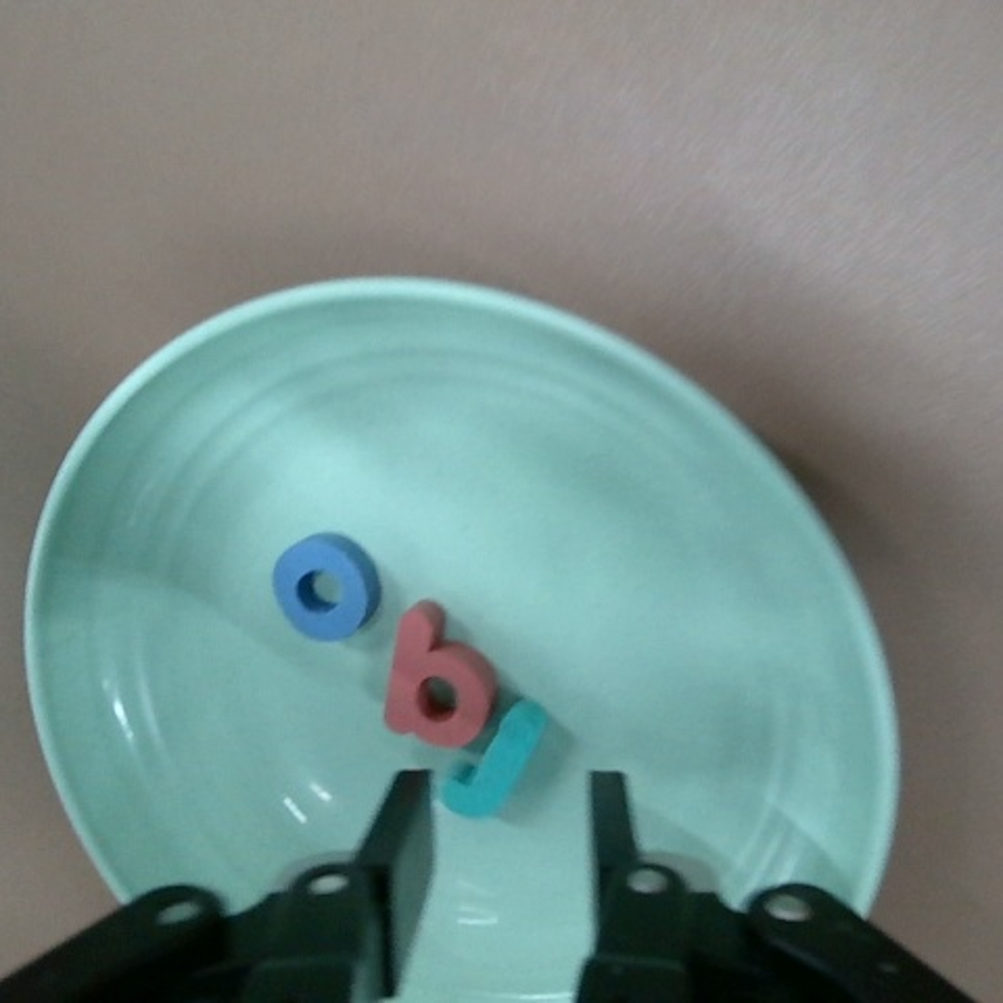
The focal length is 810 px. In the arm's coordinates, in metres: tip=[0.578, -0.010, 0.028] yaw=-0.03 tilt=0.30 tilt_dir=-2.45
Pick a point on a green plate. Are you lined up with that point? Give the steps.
Green plate: pixel (531, 475)
Spot straight below the gripper: (541, 741)
Gap right in the picture ≈ -0.003 m
Gap up in the picture ≈ 0.063 m
Picture right, in the arm's axes = (cos(yaw), sin(yaw)) = (cos(-0.03), sin(-0.03)) = (1.000, -0.030)
Picture up, in the arm's axes = (-sin(yaw), cos(yaw)) = (0.030, 1.000)
Move = gap right * picture right + gap up * picture up = -0.003 * (1.000, -0.030) + 0.063 * (0.030, 1.000) = (-0.001, 0.063) m
Goal = tip + move = (0.578, -0.010) + (-0.001, 0.063) = (0.577, 0.053) m
Distance to move = sqrt((-0.001)^2 + 0.063^2) = 0.063 m
Lined up (within 0.02 m)? 0.063 >= 0.02, so no
